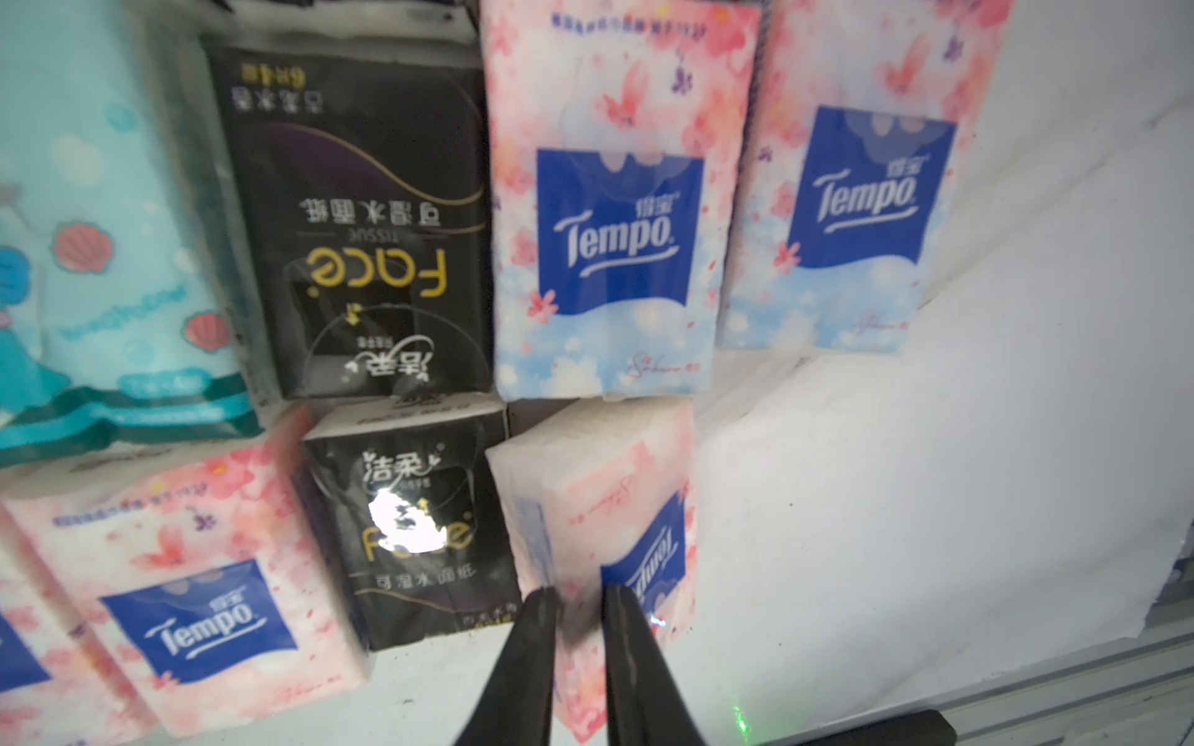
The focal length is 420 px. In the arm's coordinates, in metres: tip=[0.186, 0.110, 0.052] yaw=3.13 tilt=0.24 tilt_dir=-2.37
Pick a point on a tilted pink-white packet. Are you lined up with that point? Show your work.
Tilted pink-white packet: at (602, 490)
Going straight down, the gripper lands at: (584, 613)
Gap right in the image ≈ 0.004 m
Gap up in the image ≈ 0.028 m
Image right, in the arm's axes = (cos(yaw), sin(yaw)) = (cos(3.13), sin(3.13)) = (-1.000, 0.012)
Image up, in the arm's axes = (-sin(yaw), cos(yaw)) = (-0.012, -1.000)
Move = gap right × image right + gap up × image up = 0.004 × (-1.000, 0.012) + 0.028 × (-0.012, -1.000) = (-0.004, -0.028) m
Goal = tip + move = (0.186, 0.110) + (-0.004, -0.028) = (0.182, 0.082) m
Distance to move = √((-0.004)² + (-0.028)²) = 0.028 m
Lined up (within 0.02 m)? 0.028 ≥ 0.02, so no
